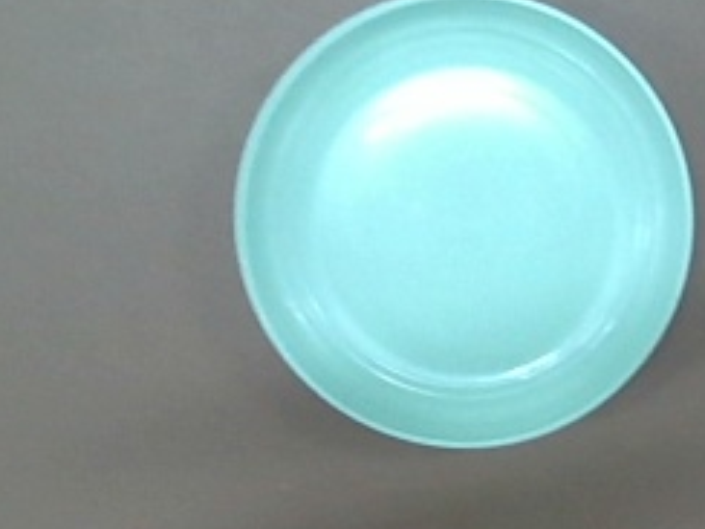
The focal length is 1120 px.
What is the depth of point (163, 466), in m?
0.530
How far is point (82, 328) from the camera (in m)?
0.514
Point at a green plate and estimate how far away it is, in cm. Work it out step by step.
Position in the image: (463, 195)
Opposite edges: (235, 218), (691, 218)
Size in the image = 691 - 235 = 456 px
True size ≈ 19.7 cm
Distance from the camera = focal length * true size / size in the image = 1120 * 19.7 / 456 = 48.4 cm
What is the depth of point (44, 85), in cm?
48.9
